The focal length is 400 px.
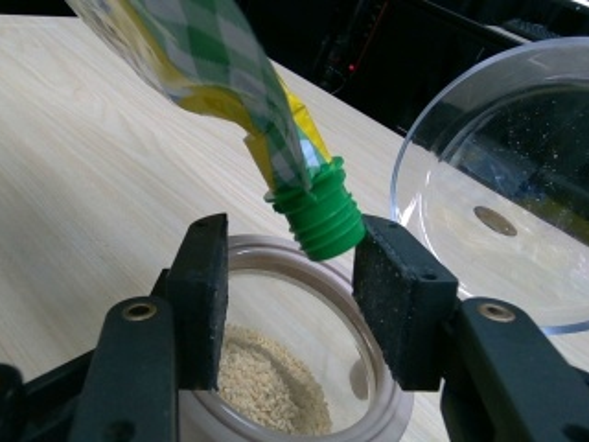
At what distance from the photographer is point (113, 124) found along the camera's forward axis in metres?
0.336

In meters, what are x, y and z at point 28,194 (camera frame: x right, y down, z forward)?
(-0.170, -0.017, 0.240)

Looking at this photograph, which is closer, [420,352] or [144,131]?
[420,352]

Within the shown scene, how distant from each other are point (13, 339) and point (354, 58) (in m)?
2.034

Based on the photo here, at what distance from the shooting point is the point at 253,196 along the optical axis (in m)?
0.328

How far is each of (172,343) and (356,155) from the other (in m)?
0.422

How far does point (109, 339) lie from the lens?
5.8 centimetres

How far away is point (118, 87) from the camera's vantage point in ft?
1.278

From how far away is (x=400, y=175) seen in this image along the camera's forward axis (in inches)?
5.73

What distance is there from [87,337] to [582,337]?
1.214 ft

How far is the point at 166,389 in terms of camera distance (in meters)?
0.050

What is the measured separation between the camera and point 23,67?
353 millimetres

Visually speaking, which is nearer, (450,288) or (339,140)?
(450,288)

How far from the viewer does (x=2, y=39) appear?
38.0 cm

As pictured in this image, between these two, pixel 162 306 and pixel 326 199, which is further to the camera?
pixel 326 199

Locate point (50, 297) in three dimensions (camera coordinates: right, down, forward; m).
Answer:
(-0.125, 0.039, 0.194)

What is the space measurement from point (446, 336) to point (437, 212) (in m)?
0.078

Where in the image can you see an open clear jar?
(265, 249)
